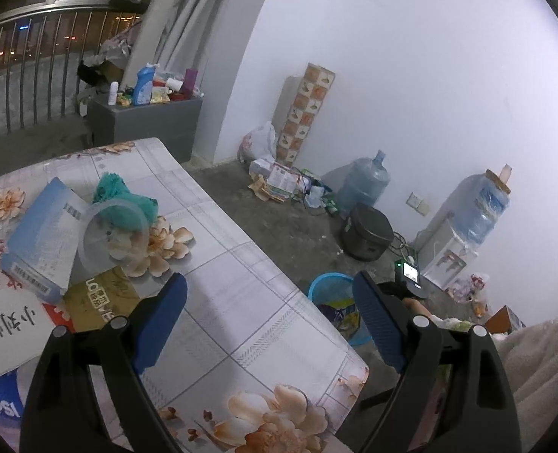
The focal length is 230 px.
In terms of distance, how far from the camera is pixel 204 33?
1002 millimetres

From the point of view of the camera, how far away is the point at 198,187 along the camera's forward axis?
0.378m

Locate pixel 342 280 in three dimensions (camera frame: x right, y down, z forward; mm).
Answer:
(209, 180, 738)

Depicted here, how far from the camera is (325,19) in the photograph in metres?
1.120

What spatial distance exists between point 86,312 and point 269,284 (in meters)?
0.210

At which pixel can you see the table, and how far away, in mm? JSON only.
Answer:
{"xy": [232, 295], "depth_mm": 252}

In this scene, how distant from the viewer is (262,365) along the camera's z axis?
20.0cm

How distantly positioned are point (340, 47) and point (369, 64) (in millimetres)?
235

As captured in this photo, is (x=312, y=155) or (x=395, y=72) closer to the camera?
(x=395, y=72)

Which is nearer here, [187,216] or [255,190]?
[187,216]

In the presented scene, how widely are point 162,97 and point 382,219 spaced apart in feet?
4.266

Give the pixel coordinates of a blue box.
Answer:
[42, 234]

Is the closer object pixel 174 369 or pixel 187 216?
pixel 174 369

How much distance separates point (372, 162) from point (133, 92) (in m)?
1.364

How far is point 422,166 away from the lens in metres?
1.271

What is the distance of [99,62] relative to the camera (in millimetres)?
911

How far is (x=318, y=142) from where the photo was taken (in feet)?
5.163

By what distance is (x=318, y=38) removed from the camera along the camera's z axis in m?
1.220

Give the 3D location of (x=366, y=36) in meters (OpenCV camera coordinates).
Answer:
(0.592, -1.234, 1.065)
